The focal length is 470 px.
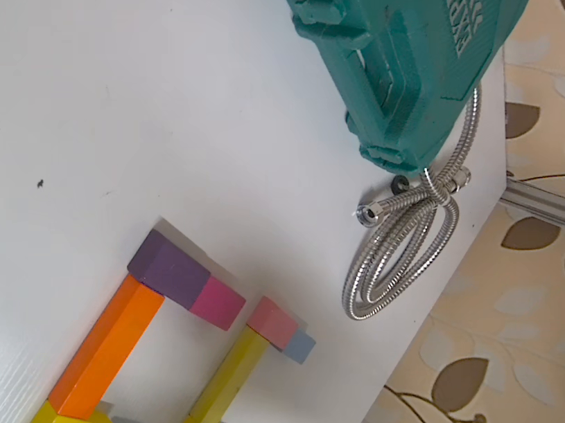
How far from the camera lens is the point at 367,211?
49.3 cm

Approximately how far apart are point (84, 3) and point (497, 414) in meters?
0.867

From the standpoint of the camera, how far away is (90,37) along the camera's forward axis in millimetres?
198

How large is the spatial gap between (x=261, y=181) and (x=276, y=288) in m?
0.117

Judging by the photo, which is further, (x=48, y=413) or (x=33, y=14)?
(x=48, y=413)

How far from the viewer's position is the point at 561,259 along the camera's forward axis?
35.99 inches

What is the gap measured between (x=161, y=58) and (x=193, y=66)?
0.025 metres

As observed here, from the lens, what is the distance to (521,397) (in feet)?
2.802

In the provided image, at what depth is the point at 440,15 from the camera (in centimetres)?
34.2

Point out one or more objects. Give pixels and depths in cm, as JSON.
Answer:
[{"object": "light blue block", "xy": [300, 347], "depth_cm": 47.7}, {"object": "long yellow block", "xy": [228, 377], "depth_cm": 40.0}, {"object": "purple block", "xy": [169, 267], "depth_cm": 28.1}, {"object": "magenta block", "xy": [218, 302], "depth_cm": 33.8}, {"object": "orange block", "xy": [106, 347], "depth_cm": 26.6}]

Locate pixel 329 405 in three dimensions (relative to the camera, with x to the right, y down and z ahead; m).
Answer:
(0.054, 0.246, 0.673)

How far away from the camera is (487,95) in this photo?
66.1 cm

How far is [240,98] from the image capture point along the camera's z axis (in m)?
0.298

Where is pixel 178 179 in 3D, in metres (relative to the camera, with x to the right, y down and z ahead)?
(-0.065, -0.019, 0.279)

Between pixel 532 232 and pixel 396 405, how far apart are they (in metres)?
0.366

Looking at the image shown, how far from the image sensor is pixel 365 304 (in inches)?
22.85

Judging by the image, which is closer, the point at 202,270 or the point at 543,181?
the point at 202,270

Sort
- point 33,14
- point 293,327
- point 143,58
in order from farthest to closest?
point 293,327, point 143,58, point 33,14
